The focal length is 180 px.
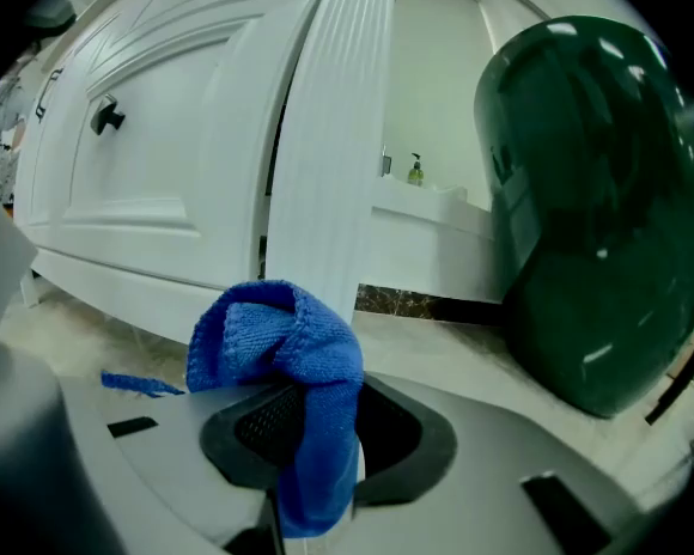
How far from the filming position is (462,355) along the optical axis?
0.462 m

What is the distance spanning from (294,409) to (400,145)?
912 mm

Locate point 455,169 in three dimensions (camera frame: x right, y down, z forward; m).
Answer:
(0.502, -0.495, 0.703)

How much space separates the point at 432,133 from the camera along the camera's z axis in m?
0.668

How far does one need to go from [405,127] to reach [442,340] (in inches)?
34.31

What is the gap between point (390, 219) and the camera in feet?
1.875

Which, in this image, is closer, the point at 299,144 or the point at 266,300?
the point at 266,300

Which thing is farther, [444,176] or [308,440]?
[444,176]

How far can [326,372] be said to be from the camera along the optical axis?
0.250ft

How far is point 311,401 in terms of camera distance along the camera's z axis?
7.7 centimetres

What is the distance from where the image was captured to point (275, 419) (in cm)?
6.0

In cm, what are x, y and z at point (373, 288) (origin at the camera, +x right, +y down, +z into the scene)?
(9.5, 4.0, 63.4)

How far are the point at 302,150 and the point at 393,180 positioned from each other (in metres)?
0.354

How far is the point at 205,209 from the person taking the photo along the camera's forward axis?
32.2 cm

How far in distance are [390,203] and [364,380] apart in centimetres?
56.8

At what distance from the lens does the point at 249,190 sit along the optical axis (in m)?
0.321

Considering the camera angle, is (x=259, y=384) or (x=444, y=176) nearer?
(x=259, y=384)
